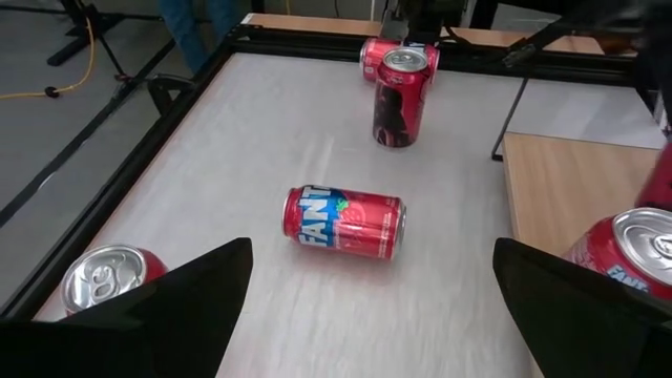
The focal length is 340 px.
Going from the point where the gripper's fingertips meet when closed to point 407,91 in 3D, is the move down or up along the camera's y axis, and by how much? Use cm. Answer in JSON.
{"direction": "up", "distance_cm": 13.8}

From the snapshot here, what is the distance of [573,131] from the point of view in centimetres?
50.0

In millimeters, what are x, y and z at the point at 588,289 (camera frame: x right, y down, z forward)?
(52, 20, 70)

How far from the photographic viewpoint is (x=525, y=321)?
0.296 feet

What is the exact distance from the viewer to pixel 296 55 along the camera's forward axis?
63.5 centimetres

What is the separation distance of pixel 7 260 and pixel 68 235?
137.2 cm

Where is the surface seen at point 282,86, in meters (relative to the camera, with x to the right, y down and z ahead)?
(-0.095, -0.180, 0.577)

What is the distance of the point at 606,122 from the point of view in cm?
51.2

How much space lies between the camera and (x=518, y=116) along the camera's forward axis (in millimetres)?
522

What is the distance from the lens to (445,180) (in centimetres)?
44.4

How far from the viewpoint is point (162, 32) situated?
8.013 feet

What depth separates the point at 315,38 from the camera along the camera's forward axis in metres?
0.657

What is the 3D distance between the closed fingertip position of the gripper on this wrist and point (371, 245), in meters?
0.234

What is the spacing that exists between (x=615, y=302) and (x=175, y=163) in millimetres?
493

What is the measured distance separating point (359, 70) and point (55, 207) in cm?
155.8

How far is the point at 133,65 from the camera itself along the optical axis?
216.0 cm

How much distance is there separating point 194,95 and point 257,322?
391mm

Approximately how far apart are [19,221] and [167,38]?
1.553 m

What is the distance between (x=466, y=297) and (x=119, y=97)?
6.988 ft

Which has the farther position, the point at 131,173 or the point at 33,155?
the point at 33,155

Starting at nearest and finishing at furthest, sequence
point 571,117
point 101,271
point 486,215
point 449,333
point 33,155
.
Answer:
point 101,271 < point 449,333 < point 486,215 < point 571,117 < point 33,155

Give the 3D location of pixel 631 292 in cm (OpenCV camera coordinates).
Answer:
(6.0, 2.0, 6.9)

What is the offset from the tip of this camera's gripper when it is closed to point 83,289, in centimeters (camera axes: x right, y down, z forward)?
(-17.9, 4.5, 11.2)

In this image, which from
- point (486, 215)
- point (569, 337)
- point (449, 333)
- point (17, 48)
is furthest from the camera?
point (17, 48)

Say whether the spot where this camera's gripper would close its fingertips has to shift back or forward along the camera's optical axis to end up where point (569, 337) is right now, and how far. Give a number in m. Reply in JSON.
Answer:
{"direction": "back", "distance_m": 0.034}

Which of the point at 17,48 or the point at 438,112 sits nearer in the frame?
the point at 438,112

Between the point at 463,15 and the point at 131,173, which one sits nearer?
the point at 131,173
